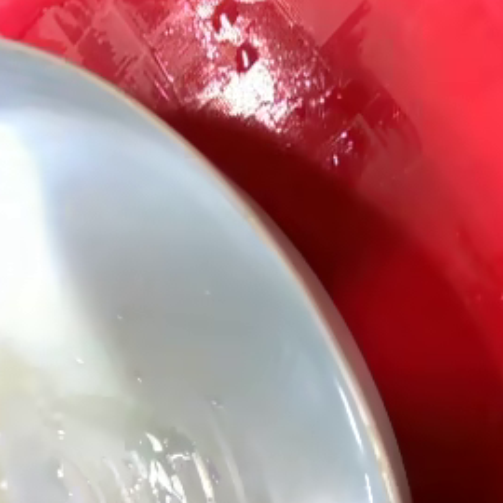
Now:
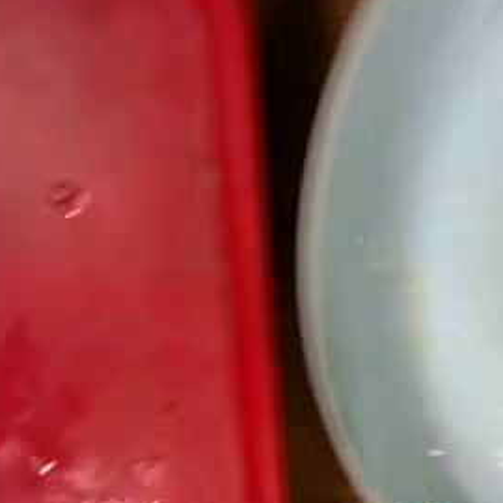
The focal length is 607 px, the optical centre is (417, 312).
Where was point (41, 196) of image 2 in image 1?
out of view
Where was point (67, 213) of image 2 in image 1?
out of view
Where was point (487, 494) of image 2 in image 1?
out of view
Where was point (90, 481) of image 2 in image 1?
out of view
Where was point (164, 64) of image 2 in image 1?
out of view
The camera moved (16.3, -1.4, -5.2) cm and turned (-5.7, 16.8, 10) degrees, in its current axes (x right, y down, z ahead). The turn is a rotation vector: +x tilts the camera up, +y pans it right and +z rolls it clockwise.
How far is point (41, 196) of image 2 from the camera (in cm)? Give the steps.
In image 1: out of view, so can't triangulate
Depth ≈ 13.4 cm
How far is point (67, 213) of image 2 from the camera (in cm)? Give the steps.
In image 1: out of view, so can't triangulate
Depth ≈ 13.5 cm
